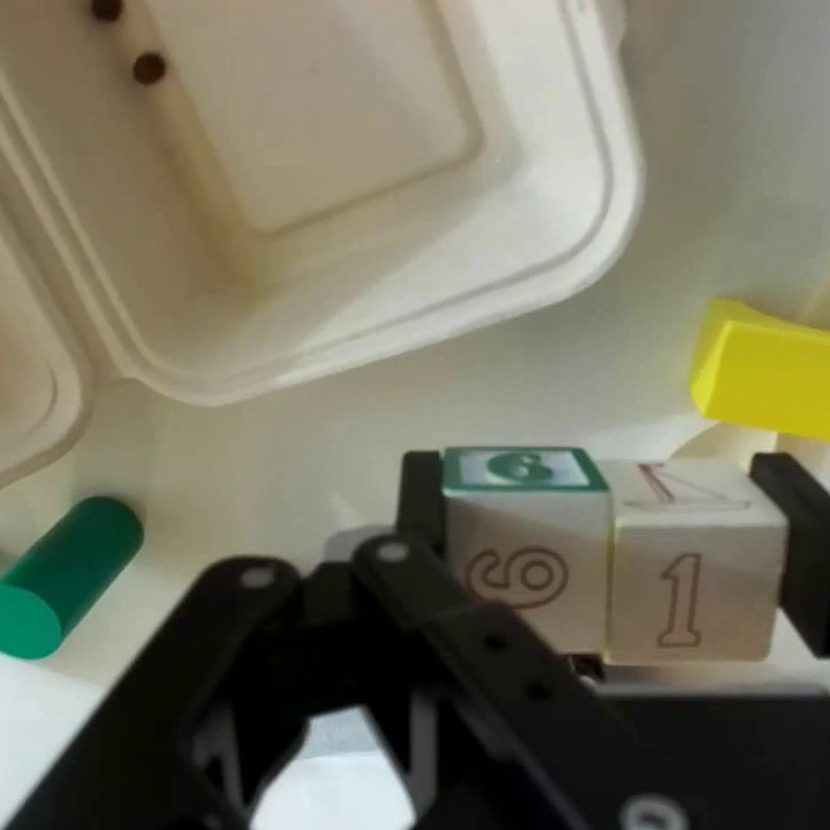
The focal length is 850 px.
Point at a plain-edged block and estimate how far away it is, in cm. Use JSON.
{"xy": [700, 534], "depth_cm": 14.2}
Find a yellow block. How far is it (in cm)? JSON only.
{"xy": [802, 382], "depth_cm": 23.5}
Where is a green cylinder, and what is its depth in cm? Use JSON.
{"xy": [34, 606], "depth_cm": 26.6}
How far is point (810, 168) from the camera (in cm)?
24.4
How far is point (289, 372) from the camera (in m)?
0.236
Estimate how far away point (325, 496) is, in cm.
30.1
